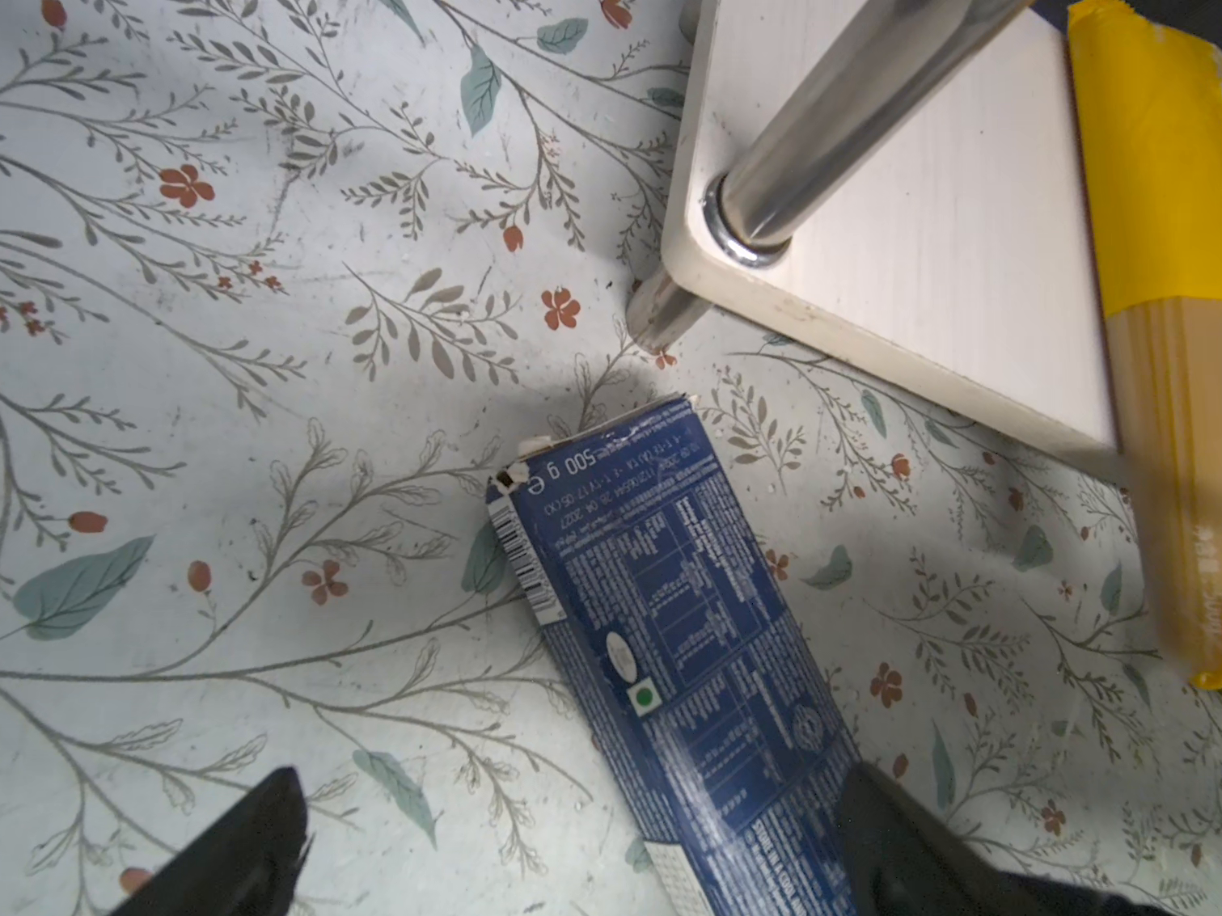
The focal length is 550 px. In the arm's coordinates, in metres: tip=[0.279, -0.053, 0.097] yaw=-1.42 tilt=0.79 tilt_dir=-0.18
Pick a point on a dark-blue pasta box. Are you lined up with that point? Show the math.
Dark-blue pasta box: at (675, 630)
Spot straight below the gripper: (480, 733)
Error right in the picture ≈ 0.051 m
Error up in the picture ≈ 0.029 m
Picture right, in the arm's axes = (cos(yaw), sin(yaw)) = (cos(-1.42), sin(-1.42)) = (0.150, -0.989)
Picture up, in the arm's axes = (-sin(yaw), cos(yaw)) = (0.989, 0.150)
Move = error right × picture right + error up × picture up = 0.051 × (0.150, -0.989) + 0.029 × (0.989, 0.150) = (0.036, -0.046) m
Goal = tip + move = (0.279, -0.053) + (0.036, -0.046) = (0.315, -0.099) m
Length of the move = √(0.036² + (-0.046)²) = 0.058 m
Lined up (within 0.02 m)? 0.058 ≥ 0.02, so no
